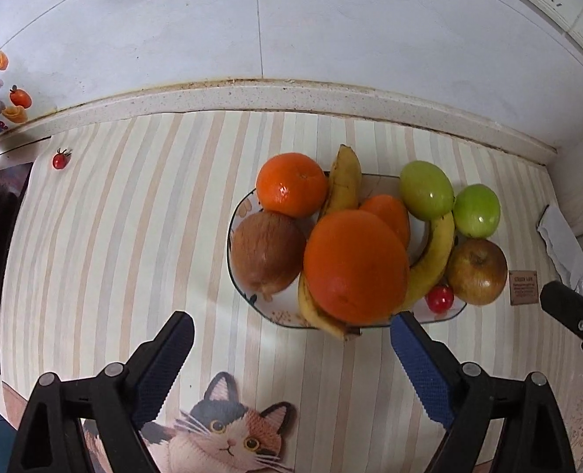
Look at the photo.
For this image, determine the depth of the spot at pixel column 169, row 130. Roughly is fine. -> It's about 0.32 meters away.
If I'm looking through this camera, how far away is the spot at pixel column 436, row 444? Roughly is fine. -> The camera is 0.21 meters from the spot at pixel column 436, row 444.
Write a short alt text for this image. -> A robot gripper's view from above of a plate piled with fruit on a striped tablecloth.
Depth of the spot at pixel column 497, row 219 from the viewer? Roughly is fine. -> That's 0.21 meters.
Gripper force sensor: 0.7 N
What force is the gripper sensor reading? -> The gripper force sensor reads 0.7 N.
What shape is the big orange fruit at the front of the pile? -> It is roundish, like a slightly uneven ball.
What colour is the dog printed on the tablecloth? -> It's a cat, not a dog, and it's grey.
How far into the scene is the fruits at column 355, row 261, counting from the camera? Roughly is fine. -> Looks like 0.16 meters.
